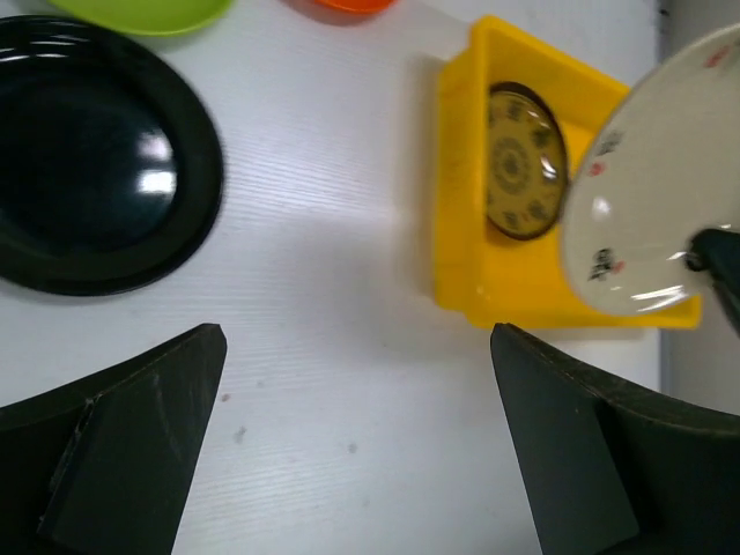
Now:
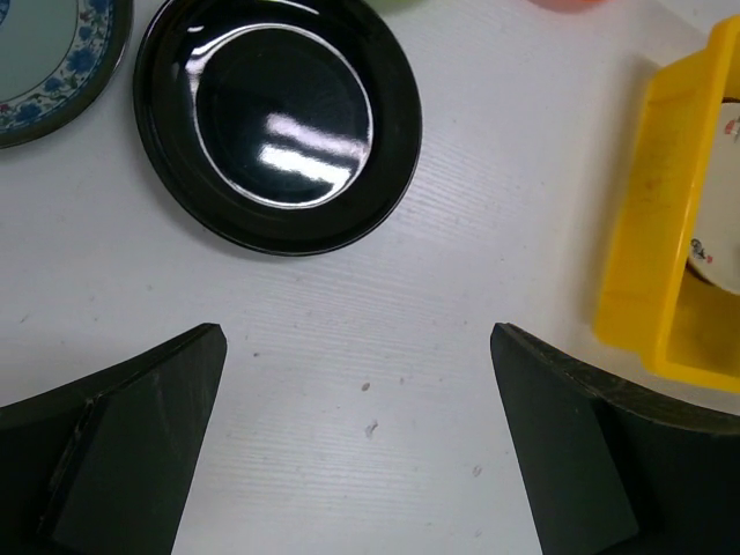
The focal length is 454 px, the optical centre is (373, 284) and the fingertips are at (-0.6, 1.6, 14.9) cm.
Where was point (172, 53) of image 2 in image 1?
out of view
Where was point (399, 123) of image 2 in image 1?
[200, 152]
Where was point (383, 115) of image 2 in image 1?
[182, 147]
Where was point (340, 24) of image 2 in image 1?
[107, 66]
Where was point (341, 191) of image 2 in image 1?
[158, 223]
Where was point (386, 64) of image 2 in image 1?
[173, 99]
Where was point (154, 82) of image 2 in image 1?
out of view
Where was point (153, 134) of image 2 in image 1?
out of view
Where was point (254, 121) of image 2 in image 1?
[49, 175]
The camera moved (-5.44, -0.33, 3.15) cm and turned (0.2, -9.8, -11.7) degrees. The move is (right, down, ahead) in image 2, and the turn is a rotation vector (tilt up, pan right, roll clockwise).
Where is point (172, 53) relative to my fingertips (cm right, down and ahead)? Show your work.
In image 1: out of view, so can't triangulate
Depth by eye: about 21.8 cm
Right of the camera: about -9.8 cm
Down from the camera: about -11.2 cm
From the fingertips = (right, down, depth) - fingertips = (-9.8, -11.2, 21.8) - (-0.6, 1.6, 14.9) = (-9.2, -12.8, 6.9) cm
If I closed now, would that point be between the fingertips? no
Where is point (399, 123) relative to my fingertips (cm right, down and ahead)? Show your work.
In image 1: (200, 152)
Lens distortion: small
Corrected for the turn = (200, 152) rotated by (-0.2, 9.8, 11.7) degrees = (312, 136)
Disparity in x = 312 - 399 = -87 px
Pixels from centre = 312 - 373 = -61 px
Depth = (focal length * move right - pixels from centre * move ahead) / disparity = (454 * (-5.44) - (-61) * 3.15) / (-87) = (-2469.76 - (-192.15)) / (-87) = -2277.61 / (-87) = 26.2 cm
Right of the camera = (x - centre x) * depth / focal length = (399 - 373) * 26.2 / 454 = 1.5 cm
Down from the camera = (y - centre y) * depth / focal length = (123 - 284) * 26.2 / 454 = -9.3 cm
From the fingertips = (right, down, depth) - fingertips = (1.5, -9.3, 26.2) - (-0.6, 1.6, 14.9) = (2.1, -10.9, 11.3) cm
If I closed now, would that point be between the fingertips? no
